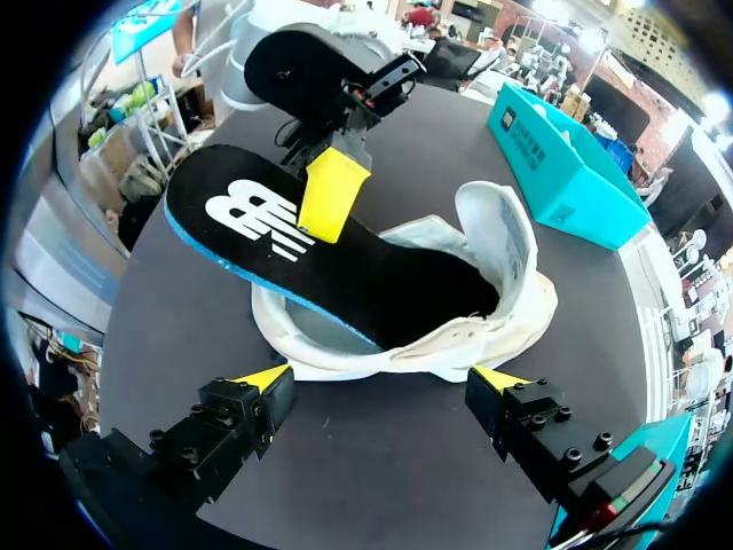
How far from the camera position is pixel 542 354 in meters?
0.240

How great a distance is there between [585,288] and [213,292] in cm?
53.5

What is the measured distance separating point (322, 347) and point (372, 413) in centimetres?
10.5

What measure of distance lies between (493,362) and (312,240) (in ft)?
0.595

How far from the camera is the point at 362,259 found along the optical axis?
12.7 centimetres

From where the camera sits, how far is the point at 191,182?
0.218 feet

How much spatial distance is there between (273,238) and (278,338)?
0.204ft

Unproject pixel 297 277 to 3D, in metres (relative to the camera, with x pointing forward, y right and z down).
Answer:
(0.098, -0.036, -0.002)

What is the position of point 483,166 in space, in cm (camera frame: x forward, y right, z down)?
(38.5, 18.9, -21.5)

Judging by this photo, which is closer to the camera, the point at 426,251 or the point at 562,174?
the point at 426,251

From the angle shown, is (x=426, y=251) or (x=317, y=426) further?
(x=317, y=426)

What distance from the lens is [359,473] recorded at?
167 mm

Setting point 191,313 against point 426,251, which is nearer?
point 426,251

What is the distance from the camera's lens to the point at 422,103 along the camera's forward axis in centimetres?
48.9

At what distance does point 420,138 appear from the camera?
0.397m

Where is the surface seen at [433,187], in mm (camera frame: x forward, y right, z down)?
(333, 75, -140)

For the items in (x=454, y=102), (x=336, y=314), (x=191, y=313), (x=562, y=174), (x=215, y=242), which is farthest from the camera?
(x=454, y=102)

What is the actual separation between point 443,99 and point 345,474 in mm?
826

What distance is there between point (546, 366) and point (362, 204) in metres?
0.312

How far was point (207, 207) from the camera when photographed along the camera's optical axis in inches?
2.79

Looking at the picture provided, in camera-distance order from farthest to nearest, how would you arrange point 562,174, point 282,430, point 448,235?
point 562,174 > point 282,430 > point 448,235

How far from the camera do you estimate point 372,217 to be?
0.954 ft

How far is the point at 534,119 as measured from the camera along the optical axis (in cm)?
30.7
